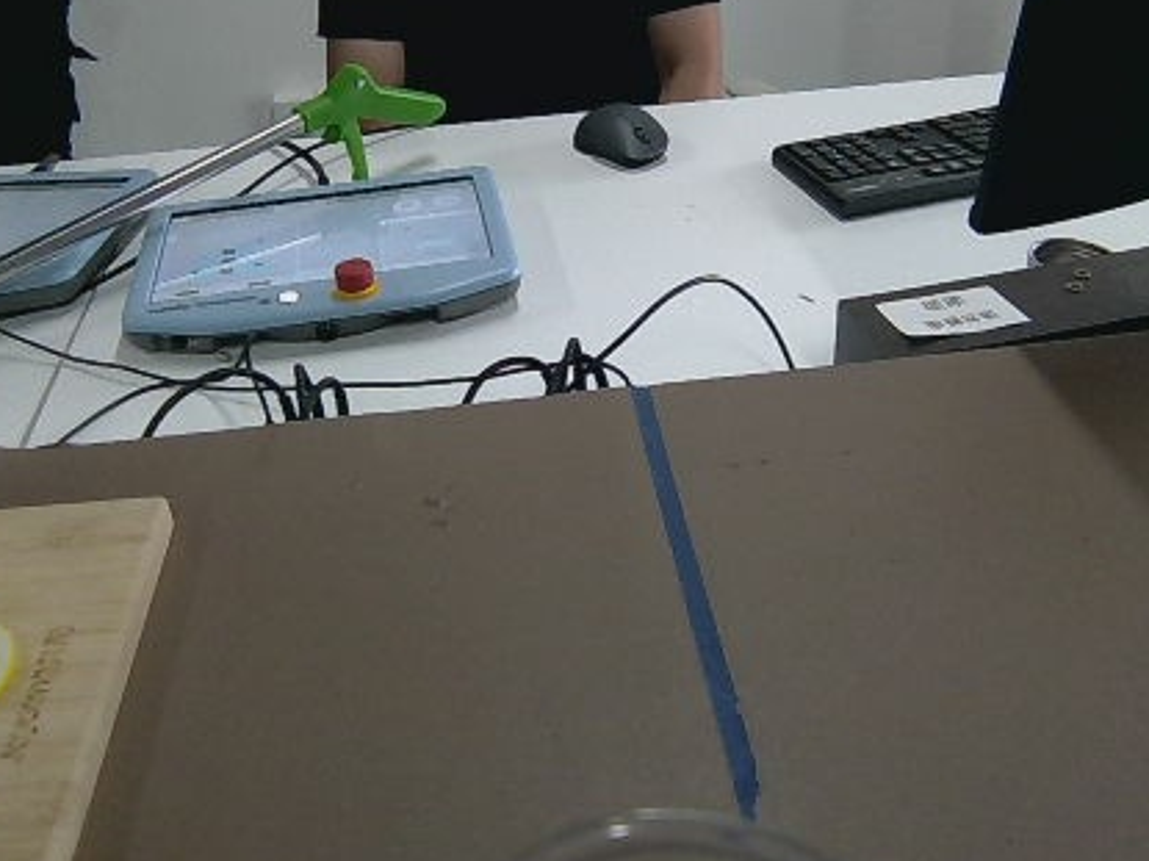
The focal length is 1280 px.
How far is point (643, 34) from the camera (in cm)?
151.5
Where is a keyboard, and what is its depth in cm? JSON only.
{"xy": [923, 161], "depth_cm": 111.9}
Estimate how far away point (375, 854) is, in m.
0.44
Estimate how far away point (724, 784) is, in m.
0.45
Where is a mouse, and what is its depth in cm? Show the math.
Pixel: (616, 134)
Opposite edges: (574, 135), (665, 135)
Apparent span = 665 - 574 = 91 px
Actual span ≈ 8.9 cm
Depth = focal length × actual span / apparent span = 1280 × 8.9 / 91 = 125.2 cm
